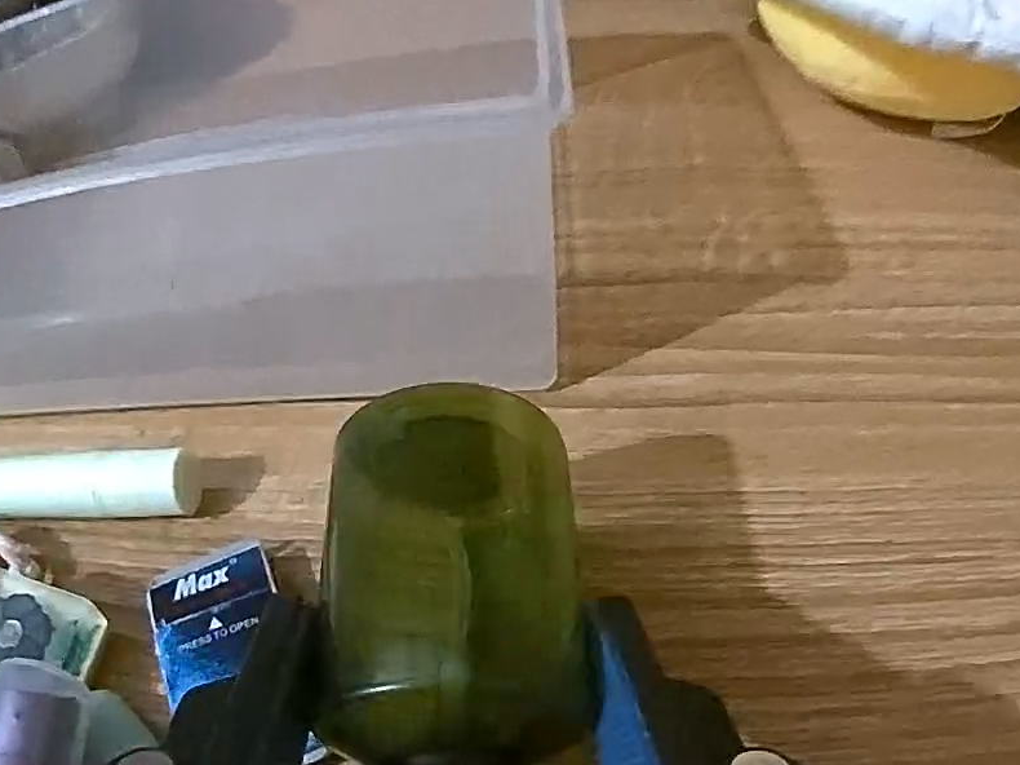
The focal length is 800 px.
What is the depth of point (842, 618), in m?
0.136
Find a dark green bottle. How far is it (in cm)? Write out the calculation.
Location: (447, 548)
Opposite edges: (321, 700), (593, 711)
Span in pixels = sqrt((593 - 321)^2 + (711 - 700)^2) = 272 px
True span: about 3.7 cm
Distance from the camera = focal length * true span / span in pixels = 800 * 3.7 / 272 = 10.9 cm
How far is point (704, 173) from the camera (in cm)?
23.4
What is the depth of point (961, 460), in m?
0.152
